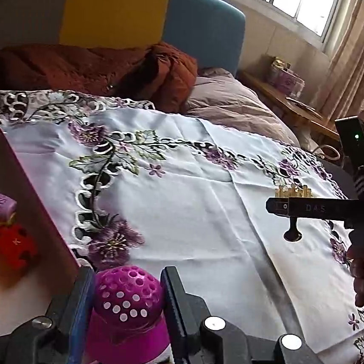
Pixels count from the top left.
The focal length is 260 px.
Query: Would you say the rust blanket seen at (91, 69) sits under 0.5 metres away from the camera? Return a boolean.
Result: false
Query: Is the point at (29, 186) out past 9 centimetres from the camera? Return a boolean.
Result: true
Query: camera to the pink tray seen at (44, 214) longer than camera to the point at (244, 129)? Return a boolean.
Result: false
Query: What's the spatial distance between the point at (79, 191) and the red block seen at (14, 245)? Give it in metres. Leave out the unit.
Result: 0.118
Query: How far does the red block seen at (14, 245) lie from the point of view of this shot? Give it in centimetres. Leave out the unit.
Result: 18.0
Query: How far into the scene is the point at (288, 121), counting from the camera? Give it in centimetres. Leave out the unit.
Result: 107.4
